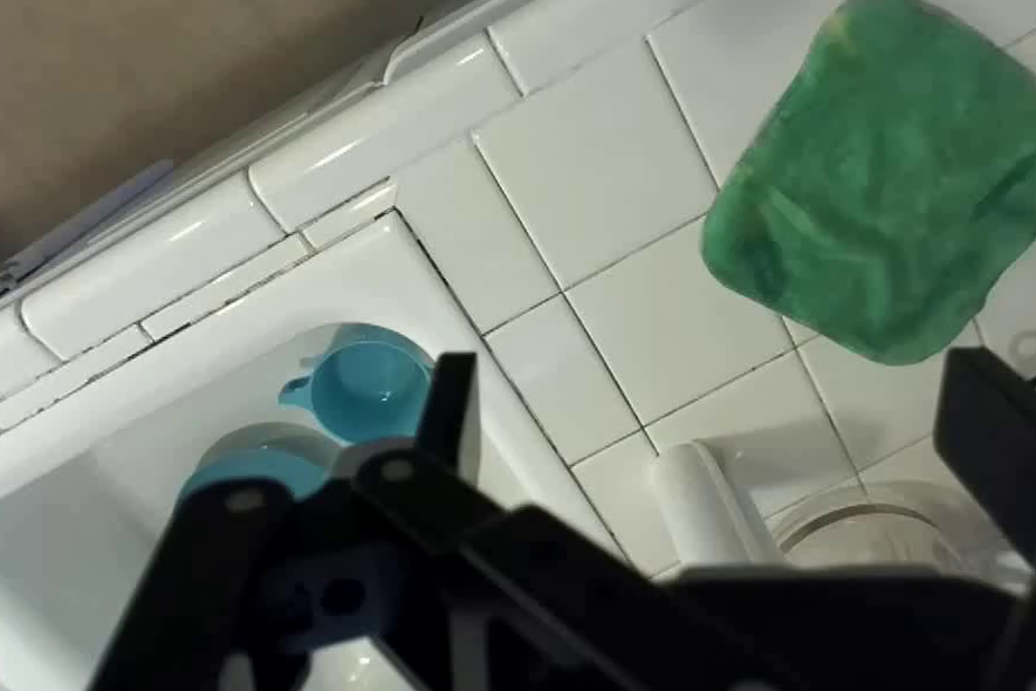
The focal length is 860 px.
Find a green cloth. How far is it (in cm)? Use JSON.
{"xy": [899, 183], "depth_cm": 51.3}
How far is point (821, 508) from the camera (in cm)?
59.4
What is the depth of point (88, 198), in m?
1.451
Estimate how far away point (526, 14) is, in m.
0.465
